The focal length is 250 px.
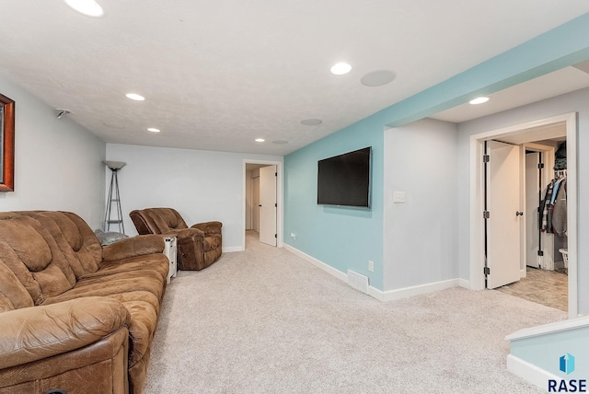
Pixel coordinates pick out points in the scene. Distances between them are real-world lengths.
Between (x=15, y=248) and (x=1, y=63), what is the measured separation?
4.38 feet

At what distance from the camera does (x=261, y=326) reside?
2178mm

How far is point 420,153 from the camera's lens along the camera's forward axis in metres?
2.96

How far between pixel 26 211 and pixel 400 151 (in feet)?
11.6

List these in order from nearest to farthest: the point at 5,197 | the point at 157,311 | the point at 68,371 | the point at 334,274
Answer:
the point at 68,371, the point at 157,311, the point at 5,197, the point at 334,274

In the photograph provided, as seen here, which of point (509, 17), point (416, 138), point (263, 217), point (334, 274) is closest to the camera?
point (509, 17)

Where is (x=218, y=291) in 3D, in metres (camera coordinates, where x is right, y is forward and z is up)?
(-0.90, 2.98, -1.11)

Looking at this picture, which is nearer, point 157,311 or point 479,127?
point 157,311

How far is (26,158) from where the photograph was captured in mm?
2225

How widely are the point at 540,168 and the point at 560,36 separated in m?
3.55

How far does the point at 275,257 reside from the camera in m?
4.69

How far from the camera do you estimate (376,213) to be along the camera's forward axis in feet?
9.39

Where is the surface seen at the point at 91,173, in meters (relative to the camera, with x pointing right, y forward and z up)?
(-2.96, 3.69, 0.34)

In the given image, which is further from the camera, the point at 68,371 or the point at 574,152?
the point at 574,152

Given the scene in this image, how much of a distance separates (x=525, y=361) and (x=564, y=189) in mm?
3395

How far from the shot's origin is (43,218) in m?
1.95

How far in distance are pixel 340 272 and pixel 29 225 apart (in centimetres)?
312

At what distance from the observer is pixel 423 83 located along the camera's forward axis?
81.5 inches

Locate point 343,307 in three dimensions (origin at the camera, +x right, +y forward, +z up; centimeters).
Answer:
(50, 257, -113)

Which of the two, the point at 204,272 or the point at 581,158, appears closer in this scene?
the point at 581,158

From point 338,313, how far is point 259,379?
43.6 inches

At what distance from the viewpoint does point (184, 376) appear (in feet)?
5.11

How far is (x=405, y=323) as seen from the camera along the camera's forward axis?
2246 mm
